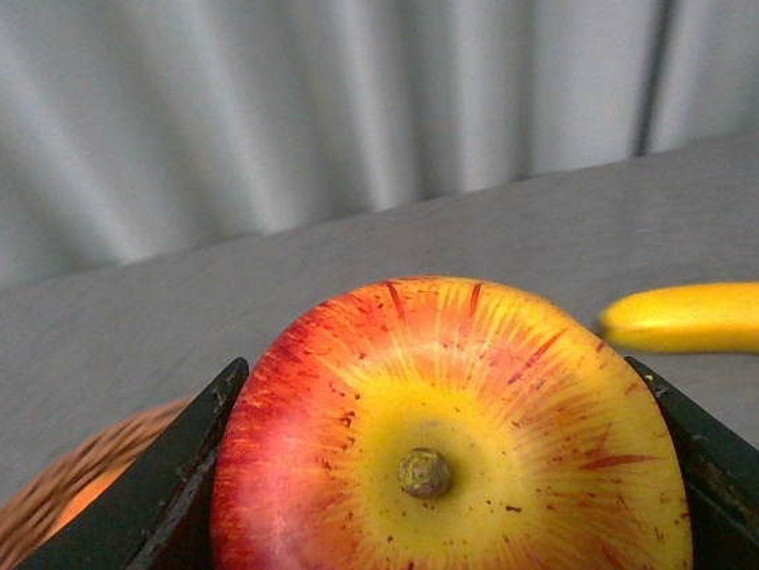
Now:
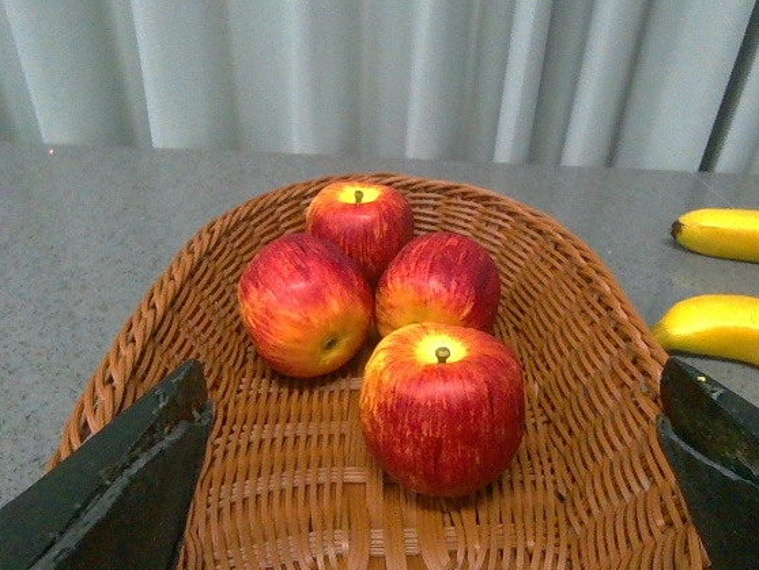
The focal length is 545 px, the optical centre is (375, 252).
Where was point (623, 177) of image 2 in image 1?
[540, 194]
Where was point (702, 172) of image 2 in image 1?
[638, 157]
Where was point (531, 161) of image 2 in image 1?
[425, 189]
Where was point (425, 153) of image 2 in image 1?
[290, 216]
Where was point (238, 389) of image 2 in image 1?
out of view
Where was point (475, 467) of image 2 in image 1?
out of view
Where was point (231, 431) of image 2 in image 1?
out of view
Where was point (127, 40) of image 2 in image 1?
out of view
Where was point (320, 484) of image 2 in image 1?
out of view
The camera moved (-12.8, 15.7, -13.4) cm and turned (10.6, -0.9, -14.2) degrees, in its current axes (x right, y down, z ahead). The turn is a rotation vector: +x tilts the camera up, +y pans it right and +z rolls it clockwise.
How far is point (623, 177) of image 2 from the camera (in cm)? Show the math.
Match in image 1: (540, 194)
Lens distortion: small
With the camera's turn undone = (540, 194) rotated by (-10.6, 0.9, 14.2) degrees = (547, 338)
Parallax in y = 338 - 177 = 161 px
Pixels from centre = 338 - 252 = 86 px
Depth = (focal length * move down - pixels from centre * move ahead) / parallax = (545 * 15.7 - 86 * (-13.4)) / 161 = (8556.5 - (-1152.4)) / 161 = 9708.9 / 161 = 60.3 cm
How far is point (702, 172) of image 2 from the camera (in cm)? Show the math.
Match in image 1: (638, 157)
Lens distortion: small
With the camera's turn undone = (638, 157) rotated by (-10.6, 0.9, 14.2) degrees = (650, 326)
Parallax in y = 326 - 172 = 154 px
Pixels from centre = 326 - 252 = 74 px
Depth = (focal length * move down - pixels from centre * move ahead) / parallax = (545 * 15.7 - 74 * (-13.4)) / 154 = (8556.5 - (-991.6)) / 154 = 9548.1 / 154 = 62.0 cm
